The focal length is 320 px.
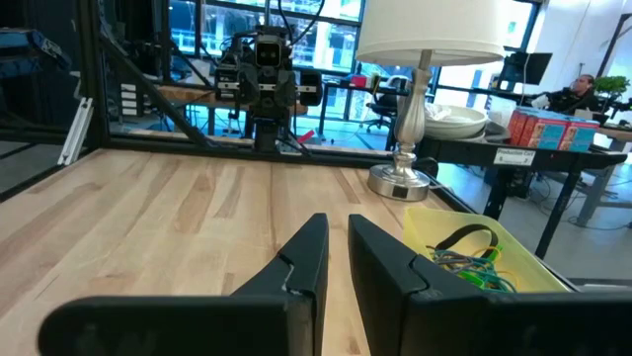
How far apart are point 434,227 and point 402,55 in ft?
1.013

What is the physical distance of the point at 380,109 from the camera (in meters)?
4.610

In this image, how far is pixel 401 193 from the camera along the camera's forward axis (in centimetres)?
62.8

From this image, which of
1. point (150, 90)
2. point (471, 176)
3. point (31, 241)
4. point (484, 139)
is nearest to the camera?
point (31, 241)

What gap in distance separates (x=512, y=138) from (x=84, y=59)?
1581 millimetres

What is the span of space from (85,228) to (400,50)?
52.4 cm

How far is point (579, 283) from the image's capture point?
76.54 inches

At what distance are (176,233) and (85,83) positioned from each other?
43.4cm

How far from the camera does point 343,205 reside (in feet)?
1.898

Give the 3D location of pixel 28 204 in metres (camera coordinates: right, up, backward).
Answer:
(-0.399, -0.038, -0.444)

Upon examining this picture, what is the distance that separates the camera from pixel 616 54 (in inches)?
148.22

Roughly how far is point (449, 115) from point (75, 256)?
1383 millimetres

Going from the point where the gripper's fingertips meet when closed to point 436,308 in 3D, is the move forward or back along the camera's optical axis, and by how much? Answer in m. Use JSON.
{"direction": "back", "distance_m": 0.059}

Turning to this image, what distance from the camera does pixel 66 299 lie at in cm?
29.8

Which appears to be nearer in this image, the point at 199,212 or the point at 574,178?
the point at 199,212

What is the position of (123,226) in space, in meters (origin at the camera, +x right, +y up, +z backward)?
(-0.252, -0.066, -0.423)

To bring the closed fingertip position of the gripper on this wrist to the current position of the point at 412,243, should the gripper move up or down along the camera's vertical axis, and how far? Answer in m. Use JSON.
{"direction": "down", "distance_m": 0.064}

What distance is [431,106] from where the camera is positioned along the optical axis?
142.2cm

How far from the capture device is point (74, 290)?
1.019 ft

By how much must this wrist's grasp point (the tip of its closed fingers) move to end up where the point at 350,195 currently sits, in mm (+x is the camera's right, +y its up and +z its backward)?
(59, -17, -513)

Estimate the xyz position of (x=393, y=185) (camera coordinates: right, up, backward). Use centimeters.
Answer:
(15.5, -1.7, -62.8)

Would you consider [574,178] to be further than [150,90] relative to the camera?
Yes

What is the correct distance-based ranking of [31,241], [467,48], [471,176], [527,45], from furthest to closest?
1. [527,45]
2. [471,176]
3. [467,48]
4. [31,241]

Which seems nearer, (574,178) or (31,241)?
(31,241)

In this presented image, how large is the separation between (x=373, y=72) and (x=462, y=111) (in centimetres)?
333.4

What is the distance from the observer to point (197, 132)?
2.366 feet

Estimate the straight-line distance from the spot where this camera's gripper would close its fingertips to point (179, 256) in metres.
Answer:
0.329
